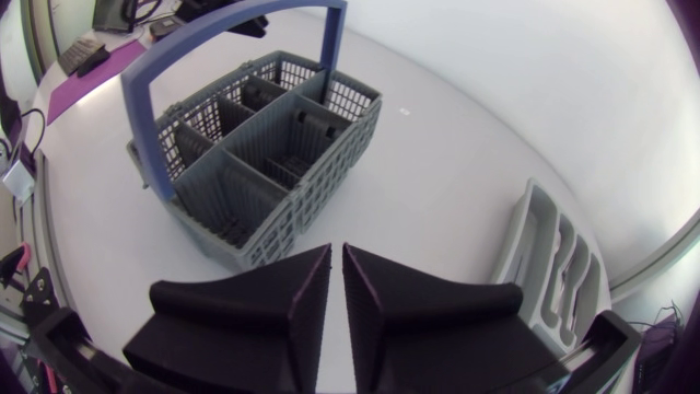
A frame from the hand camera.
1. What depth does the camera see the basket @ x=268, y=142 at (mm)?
239
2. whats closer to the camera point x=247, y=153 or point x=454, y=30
point x=247, y=153
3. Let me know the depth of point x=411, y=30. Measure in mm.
587
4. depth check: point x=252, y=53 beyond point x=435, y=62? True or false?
false
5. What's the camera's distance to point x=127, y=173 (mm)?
258
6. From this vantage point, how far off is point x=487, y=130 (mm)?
503
